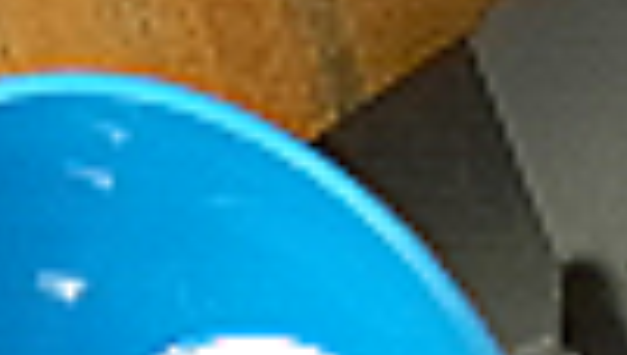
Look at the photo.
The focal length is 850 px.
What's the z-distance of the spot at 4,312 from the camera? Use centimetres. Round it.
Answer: ~17cm
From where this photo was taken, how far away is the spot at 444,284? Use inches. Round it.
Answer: ~5in
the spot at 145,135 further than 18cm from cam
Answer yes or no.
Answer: no
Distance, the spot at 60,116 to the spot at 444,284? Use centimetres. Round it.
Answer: ~7cm
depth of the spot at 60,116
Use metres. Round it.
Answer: ~0.15m
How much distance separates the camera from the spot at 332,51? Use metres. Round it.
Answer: ~0.97m
